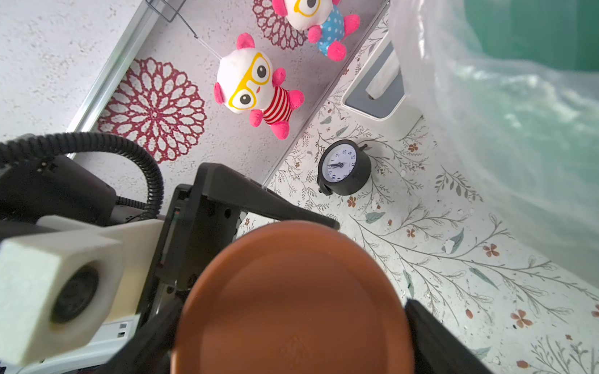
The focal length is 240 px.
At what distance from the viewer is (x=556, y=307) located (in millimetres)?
234

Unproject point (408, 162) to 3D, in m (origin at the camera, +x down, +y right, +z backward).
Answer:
(-0.037, 0.170, -0.383)

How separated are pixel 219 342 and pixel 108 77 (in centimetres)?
53.1

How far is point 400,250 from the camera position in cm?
34.3

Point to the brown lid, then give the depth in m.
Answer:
[291, 314], 0.076 m

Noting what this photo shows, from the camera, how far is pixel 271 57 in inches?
22.46

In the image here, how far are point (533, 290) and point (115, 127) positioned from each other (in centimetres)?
68.6

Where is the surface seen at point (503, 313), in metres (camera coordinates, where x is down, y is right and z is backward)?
(0.119, 0.206, -0.255)

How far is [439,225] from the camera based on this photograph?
0.322m

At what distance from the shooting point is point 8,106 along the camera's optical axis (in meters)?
0.395

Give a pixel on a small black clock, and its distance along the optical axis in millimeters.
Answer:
[344,168], 418 millimeters

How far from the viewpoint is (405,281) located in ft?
1.064

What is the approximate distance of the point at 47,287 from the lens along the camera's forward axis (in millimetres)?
73

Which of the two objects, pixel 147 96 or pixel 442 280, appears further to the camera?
pixel 147 96

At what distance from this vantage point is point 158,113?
0.512m

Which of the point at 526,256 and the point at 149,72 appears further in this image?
the point at 149,72

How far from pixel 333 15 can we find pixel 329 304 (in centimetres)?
58.8

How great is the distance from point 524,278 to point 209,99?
593mm

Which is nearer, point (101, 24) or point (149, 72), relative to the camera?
point (101, 24)
